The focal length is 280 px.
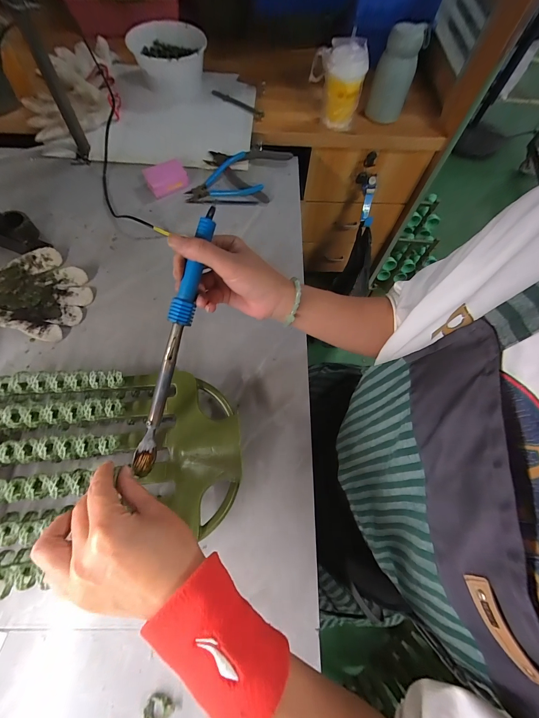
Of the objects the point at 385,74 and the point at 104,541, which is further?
the point at 385,74

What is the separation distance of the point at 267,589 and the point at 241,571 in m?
0.04

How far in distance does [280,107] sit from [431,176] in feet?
1.36

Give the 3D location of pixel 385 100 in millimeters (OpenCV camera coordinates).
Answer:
(250, -559, 609)

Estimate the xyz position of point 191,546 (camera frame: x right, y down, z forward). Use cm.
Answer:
(-6.2, 14.9, 22.5)

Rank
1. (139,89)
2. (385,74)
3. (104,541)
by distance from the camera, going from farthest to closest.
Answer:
(139,89), (385,74), (104,541)

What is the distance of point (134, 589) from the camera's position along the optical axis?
19.9 cm

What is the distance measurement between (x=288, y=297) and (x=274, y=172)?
0.44 m

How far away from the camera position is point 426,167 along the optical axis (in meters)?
0.70

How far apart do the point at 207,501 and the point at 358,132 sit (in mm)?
809

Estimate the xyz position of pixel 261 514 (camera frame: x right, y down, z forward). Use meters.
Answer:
(-0.010, 0.201, 0.365)

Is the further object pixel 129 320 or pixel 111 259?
pixel 111 259

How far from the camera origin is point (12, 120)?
64.2 centimetres

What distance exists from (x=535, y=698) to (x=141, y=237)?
688mm

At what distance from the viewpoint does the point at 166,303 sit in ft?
1.50

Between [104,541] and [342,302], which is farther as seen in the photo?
[342,302]

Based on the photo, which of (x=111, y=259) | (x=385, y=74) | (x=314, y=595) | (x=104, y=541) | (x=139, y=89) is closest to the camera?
(x=104, y=541)

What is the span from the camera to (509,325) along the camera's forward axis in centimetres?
20.5

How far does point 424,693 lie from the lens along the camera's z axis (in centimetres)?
21.1

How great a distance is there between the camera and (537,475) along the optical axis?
0.603 ft

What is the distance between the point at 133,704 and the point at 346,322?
472mm

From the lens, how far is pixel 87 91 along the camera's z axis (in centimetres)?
64.0

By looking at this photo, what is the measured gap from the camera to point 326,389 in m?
0.53
